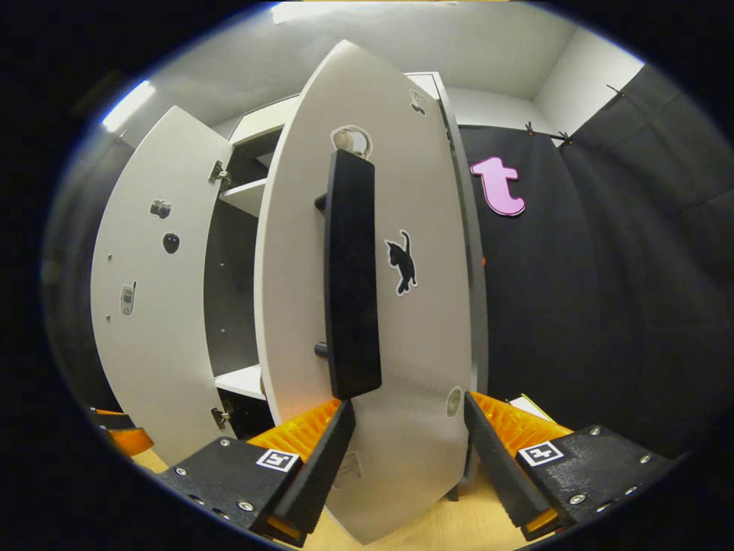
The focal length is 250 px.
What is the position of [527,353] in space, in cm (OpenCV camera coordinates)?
(53.5, 30.4, 65.5)

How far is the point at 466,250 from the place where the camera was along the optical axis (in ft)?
0.928

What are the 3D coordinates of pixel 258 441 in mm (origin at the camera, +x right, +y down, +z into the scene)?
(-50, 78, 73)

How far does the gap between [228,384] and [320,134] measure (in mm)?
491

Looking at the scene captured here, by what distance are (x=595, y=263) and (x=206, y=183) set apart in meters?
1.237

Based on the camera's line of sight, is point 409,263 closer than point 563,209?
Yes

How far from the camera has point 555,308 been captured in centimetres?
65.4

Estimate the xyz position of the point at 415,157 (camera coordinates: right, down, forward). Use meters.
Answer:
(0.049, -0.149, 0.238)

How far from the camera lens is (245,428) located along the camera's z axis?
0.434 metres

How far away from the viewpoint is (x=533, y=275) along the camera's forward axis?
0.707 metres

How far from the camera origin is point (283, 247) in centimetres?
13.3

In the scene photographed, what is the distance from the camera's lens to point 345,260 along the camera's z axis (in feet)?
0.439

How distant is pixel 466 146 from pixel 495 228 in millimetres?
476

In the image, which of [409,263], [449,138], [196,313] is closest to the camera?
[409,263]

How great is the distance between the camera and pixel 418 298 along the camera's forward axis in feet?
0.670

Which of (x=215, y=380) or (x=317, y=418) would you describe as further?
(x=215, y=380)

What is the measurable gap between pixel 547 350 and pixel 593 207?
2.253ft

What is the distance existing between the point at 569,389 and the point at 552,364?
5.98 inches

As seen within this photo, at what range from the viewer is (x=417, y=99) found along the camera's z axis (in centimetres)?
28.8

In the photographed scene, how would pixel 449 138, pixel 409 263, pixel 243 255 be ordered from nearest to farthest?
1. pixel 409 263
2. pixel 449 138
3. pixel 243 255

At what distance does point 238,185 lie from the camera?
0.524 m

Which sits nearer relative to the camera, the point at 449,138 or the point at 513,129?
the point at 449,138

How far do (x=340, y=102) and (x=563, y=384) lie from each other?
1.037m
